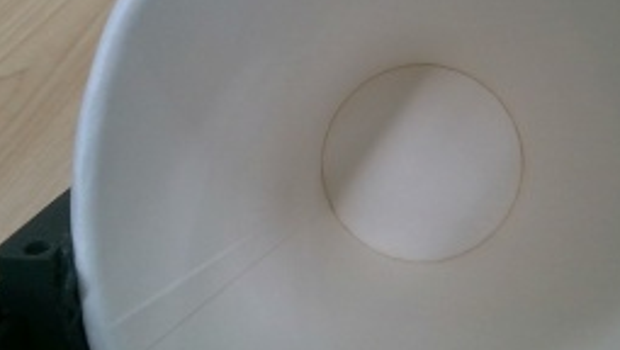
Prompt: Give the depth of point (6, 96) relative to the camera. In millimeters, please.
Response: Roughly 193 millimeters.

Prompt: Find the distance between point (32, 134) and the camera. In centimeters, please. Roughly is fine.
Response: Roughly 19 centimeters.

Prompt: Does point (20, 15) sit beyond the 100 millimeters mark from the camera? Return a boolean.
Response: True

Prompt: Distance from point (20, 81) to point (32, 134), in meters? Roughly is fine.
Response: Roughly 0.02 meters.

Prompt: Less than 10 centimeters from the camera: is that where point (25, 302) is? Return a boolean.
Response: True

